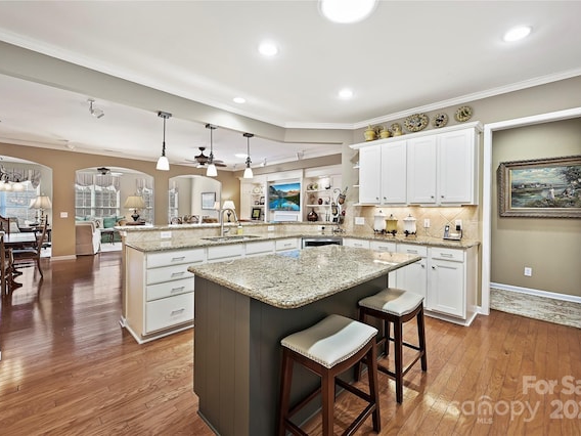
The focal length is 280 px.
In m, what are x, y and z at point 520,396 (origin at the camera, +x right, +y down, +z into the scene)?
(1.58, 1.23, 1.88)

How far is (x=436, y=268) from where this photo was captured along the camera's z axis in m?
3.21

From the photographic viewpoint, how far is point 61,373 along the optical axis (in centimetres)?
225

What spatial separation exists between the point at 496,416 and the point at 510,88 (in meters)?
3.27

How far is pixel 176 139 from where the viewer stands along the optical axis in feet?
19.8

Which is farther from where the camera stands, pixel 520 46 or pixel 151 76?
pixel 151 76

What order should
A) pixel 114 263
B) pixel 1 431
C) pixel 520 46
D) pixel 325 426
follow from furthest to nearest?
1. pixel 114 263
2. pixel 520 46
3. pixel 1 431
4. pixel 325 426

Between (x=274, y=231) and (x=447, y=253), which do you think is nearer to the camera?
(x=447, y=253)

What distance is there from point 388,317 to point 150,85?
3335 mm

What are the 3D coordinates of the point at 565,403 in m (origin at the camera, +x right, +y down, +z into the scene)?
(1.83, 1.23, 1.81)

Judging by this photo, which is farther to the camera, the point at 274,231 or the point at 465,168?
the point at 274,231

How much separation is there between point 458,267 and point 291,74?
2.76m

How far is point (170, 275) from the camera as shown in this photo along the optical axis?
2838 mm

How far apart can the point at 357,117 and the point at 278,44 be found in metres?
2.12

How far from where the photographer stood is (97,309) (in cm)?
359

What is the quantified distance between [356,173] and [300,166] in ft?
10.9

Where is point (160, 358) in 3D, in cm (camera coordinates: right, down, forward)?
(-111, 120, 245)

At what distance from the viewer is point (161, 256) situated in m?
2.77

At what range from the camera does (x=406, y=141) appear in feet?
12.3

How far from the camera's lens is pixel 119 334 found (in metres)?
2.93

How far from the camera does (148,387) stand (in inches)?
81.3

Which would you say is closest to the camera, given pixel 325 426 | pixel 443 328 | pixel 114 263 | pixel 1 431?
pixel 325 426

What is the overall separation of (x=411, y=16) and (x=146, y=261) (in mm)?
2993
